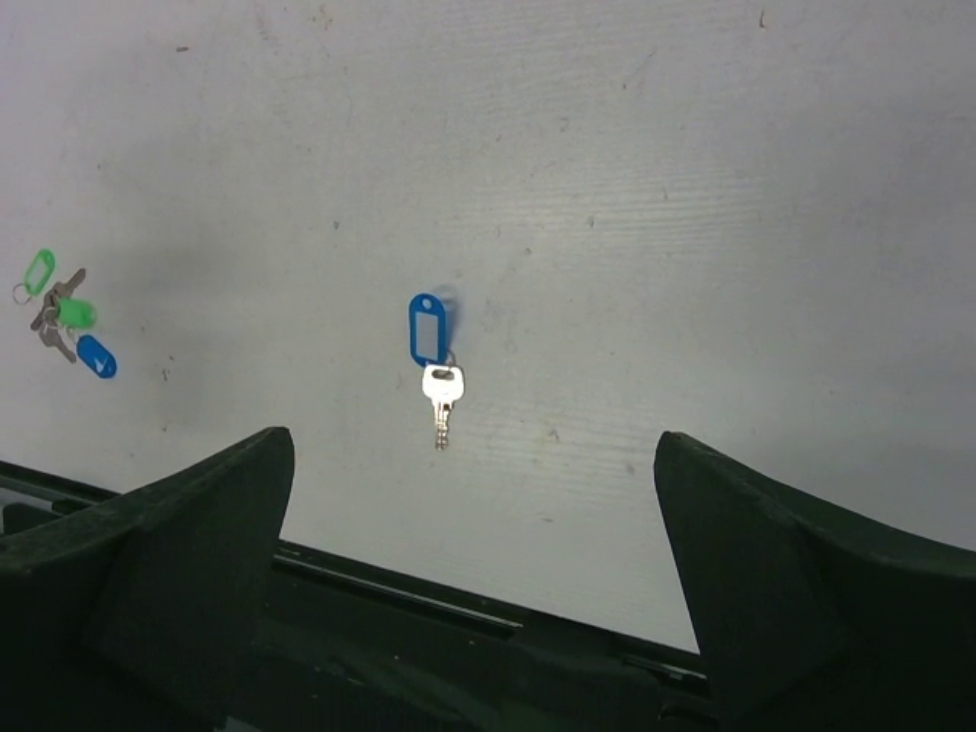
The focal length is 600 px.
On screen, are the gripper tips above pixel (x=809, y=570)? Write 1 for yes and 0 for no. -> 1
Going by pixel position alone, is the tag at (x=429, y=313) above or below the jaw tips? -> above
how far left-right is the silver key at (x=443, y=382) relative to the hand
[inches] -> 0.9 in left
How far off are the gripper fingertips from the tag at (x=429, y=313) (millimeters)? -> 203 mm
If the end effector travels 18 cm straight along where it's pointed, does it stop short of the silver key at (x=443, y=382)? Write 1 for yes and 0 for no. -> 0
